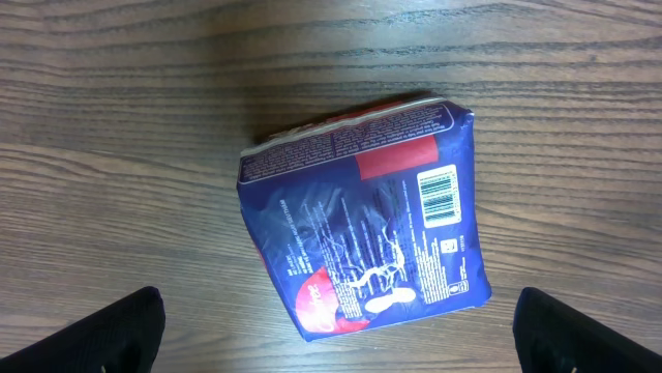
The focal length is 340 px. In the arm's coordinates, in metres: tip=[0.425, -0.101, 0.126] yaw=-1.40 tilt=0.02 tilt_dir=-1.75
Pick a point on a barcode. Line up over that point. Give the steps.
Barcode: at (438, 180)
Going straight down, the gripper lands at: (327, 188)
Gap right in the picture ≈ 0.053 m
Gap up in the picture ≈ 0.005 m
Picture right, in the arm's axes = (cos(yaw), sin(yaw)) = (cos(-1.40), sin(-1.40)) = (0.170, -0.985)
Picture up, in the arm's axes = (-sin(yaw), cos(yaw)) = (0.985, 0.170)
Move = gap right × picture right + gap up × picture up = 0.053 × (0.170, -0.985) + 0.005 × (0.985, 0.170) = (0.014, -0.051) m
Goal = tip + move = (0.425, -0.101) + (0.014, -0.051) = (0.439, -0.152) m
Distance to move = √(0.014² + (-0.051)²) = 0.053 m
Lined up before the move (within 0.02 m)? 0.053 ≥ 0.02, so no
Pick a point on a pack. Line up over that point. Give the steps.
Pack: at (355, 185)
Going straight down, the gripper lands at: (327, 188)
Gap right in the picture ≈ 0.013 m
Gap up in the picture ≈ 0.002 m
Picture right, in the arm's axes = (cos(yaw), sin(yaw)) = (cos(-1.40), sin(-1.40)) = (0.170, -0.985)
Picture up, in the arm's axes = (-sin(yaw), cos(yaw)) = (0.985, 0.170)
Move = gap right × picture right + gap up × picture up = 0.013 × (0.170, -0.985) + 0.002 × (0.985, 0.170) = (0.004, -0.012) m
Goal = tip + move = (0.425, -0.101) + (0.004, -0.012) = (0.429, -0.113) m
Distance to move = √(0.004² + (-0.012)²) = 0.013 m
Lined up before the move (within 0.02 m)? 0.013 < 0.02, so yes
